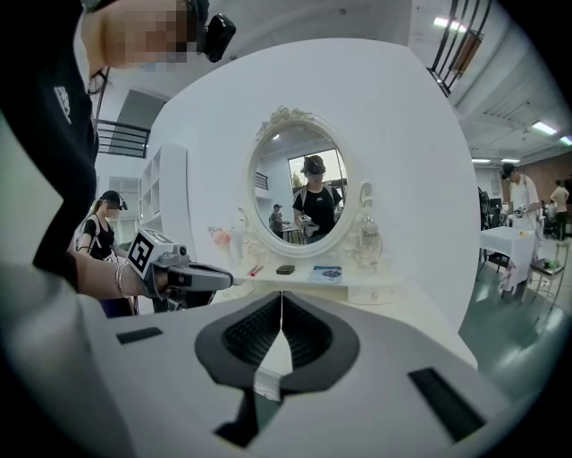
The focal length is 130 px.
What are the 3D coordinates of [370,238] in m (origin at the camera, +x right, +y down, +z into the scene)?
(0.283, 0.043, 0.395)

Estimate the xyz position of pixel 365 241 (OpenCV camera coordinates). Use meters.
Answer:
(0.273, 0.056, 0.406)

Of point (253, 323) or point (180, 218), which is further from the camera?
point (180, 218)

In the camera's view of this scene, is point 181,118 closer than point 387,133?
No

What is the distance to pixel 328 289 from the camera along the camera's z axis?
1.725ft

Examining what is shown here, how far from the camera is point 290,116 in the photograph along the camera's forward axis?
1.730 ft

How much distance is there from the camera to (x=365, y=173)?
18.69 inches

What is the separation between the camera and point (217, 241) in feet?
2.214

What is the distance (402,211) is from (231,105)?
4.167 ft

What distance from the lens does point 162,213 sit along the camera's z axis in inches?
34.50

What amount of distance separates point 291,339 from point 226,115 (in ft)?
4.063

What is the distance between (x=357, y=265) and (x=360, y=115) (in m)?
0.641

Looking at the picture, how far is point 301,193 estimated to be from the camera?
0.611 metres

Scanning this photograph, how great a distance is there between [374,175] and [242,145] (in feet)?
2.422

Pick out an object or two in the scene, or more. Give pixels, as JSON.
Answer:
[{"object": "table", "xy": [420, 306]}]

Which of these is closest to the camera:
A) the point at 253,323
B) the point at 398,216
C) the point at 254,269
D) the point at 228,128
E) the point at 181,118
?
the point at 253,323

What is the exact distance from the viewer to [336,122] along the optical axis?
481 millimetres

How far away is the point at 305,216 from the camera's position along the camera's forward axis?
1.990ft
